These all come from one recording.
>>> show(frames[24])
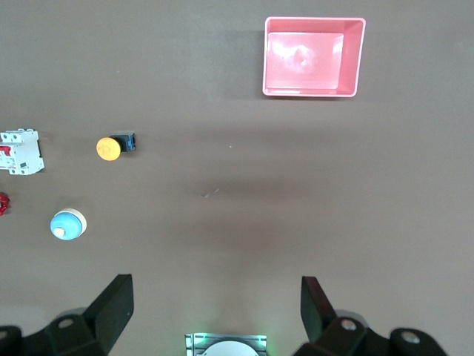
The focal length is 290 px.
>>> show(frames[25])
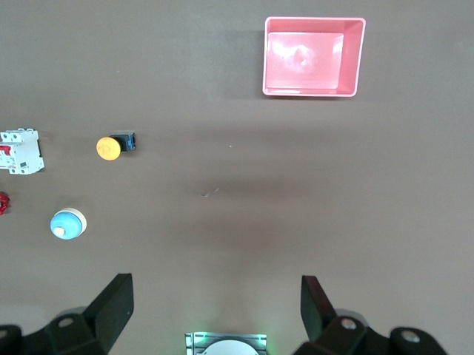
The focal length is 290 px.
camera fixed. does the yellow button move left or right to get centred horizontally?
right
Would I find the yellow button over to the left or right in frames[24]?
left
